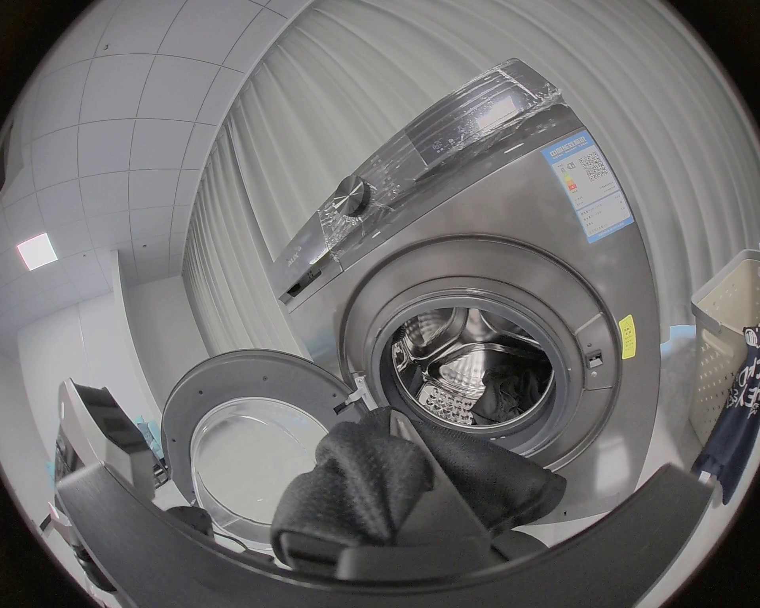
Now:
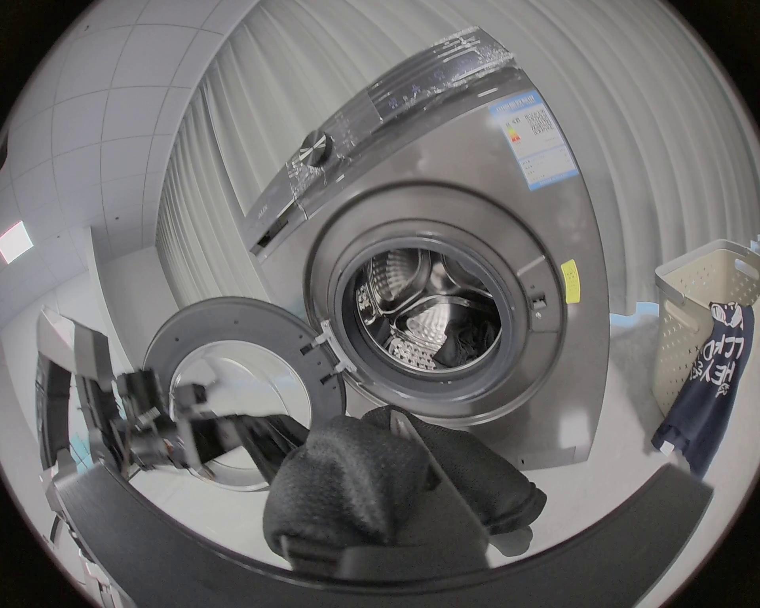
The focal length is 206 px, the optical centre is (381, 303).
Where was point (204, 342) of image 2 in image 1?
[230, 396]
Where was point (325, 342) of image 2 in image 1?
[360, 399]
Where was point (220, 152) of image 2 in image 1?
[247, 192]
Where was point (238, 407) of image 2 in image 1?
[265, 465]
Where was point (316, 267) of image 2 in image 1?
[352, 321]
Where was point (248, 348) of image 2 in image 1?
[277, 405]
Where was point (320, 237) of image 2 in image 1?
[356, 291]
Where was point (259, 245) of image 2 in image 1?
[289, 294]
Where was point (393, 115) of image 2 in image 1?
[439, 160]
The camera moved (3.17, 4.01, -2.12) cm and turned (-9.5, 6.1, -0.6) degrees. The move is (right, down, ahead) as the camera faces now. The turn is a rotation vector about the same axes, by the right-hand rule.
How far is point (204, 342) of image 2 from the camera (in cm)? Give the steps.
Match in image 1: (230, 396)
Lens distortion: too large to triangulate
Depth by eye ~ 30.8 cm
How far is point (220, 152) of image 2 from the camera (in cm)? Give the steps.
Match in image 1: (247, 192)
Lens distortion: too large to triangulate
Depth by eye ~ 100.2 cm
